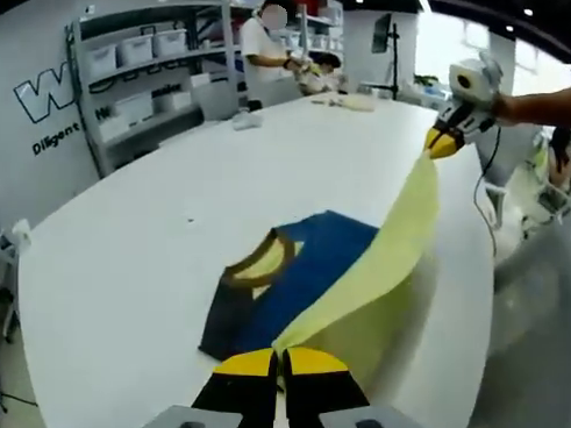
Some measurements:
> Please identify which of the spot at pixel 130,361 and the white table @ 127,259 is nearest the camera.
That would be the spot at pixel 130,361.
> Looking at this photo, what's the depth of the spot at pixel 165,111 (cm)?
I'd estimate 210.3 cm.
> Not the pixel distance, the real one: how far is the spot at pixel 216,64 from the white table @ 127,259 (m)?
Just about 3.021 m.
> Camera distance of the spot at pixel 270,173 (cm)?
Approximately 65.1 cm.
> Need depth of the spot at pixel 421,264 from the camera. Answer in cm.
Looks like 36.8 cm.
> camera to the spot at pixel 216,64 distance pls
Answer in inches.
Roughly 103.1 in from the viewpoint.
